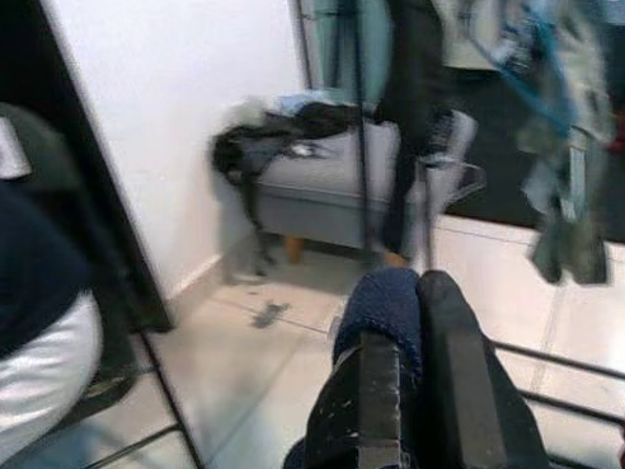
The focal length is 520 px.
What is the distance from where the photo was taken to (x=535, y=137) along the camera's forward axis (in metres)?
0.729

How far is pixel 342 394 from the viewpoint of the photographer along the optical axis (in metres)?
0.067

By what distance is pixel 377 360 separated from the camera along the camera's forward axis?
2.77 inches

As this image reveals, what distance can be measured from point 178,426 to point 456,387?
2.988ft

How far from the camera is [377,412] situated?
6.4 cm

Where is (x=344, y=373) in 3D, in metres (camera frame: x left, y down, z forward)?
(-0.004, 0.019, 0.070)

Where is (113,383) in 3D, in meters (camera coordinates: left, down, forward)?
(0.291, 0.219, 0.776)

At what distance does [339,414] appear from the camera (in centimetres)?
6.5

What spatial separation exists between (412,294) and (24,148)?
3.027 feet

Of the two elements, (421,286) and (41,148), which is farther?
(41,148)

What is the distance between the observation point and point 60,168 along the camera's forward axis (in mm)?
892

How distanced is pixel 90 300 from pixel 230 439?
455mm

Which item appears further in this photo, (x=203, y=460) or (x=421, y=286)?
(x=203, y=460)

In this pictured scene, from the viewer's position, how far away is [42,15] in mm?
947

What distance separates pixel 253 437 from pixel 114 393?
0.350 metres

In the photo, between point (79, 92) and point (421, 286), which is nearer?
point (421, 286)

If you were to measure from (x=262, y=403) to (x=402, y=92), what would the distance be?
68.9 centimetres

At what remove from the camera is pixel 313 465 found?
62 mm

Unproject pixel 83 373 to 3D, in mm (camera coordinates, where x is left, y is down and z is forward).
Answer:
(307, 186, 713)

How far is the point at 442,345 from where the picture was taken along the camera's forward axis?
77 mm
